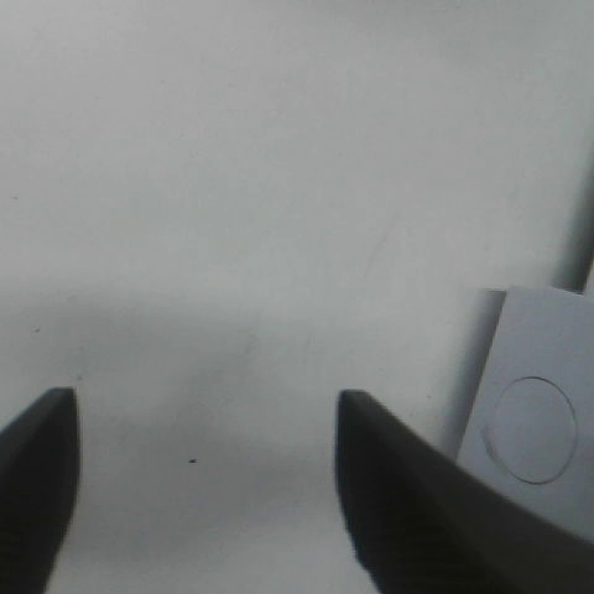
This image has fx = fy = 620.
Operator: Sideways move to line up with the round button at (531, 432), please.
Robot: right: 11.0 cm
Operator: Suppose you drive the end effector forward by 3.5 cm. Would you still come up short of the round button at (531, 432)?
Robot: yes
